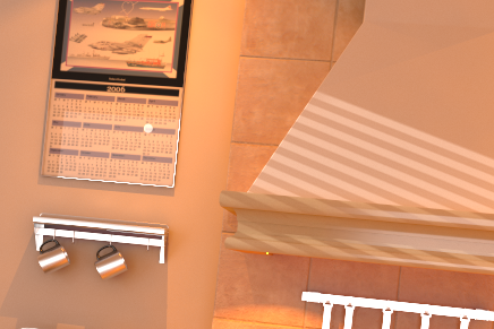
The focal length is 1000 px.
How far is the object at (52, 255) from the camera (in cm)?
303.7
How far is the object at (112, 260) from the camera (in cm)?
300.2
